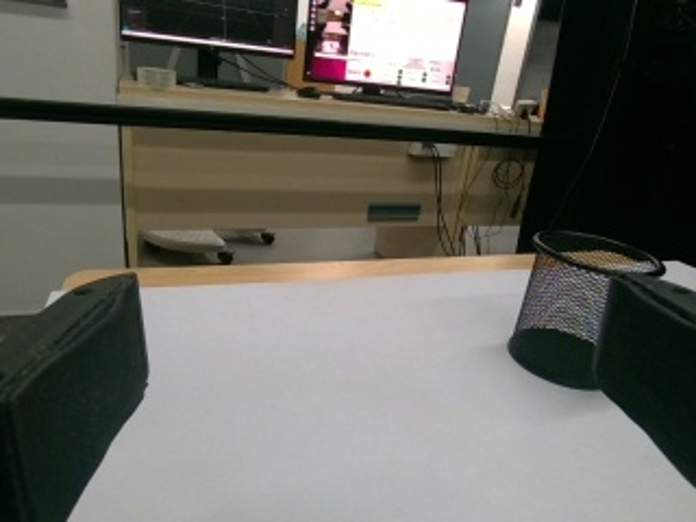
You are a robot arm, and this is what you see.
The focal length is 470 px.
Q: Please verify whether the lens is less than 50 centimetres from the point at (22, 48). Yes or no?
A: No.
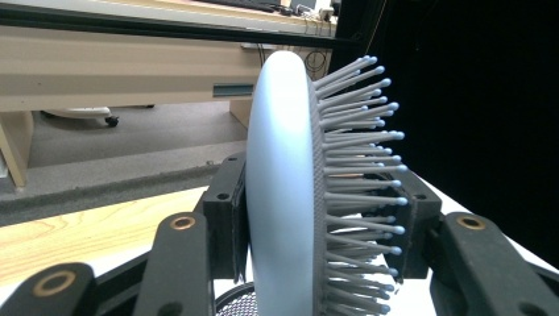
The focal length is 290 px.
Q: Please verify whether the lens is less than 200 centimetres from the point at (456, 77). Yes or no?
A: Yes.
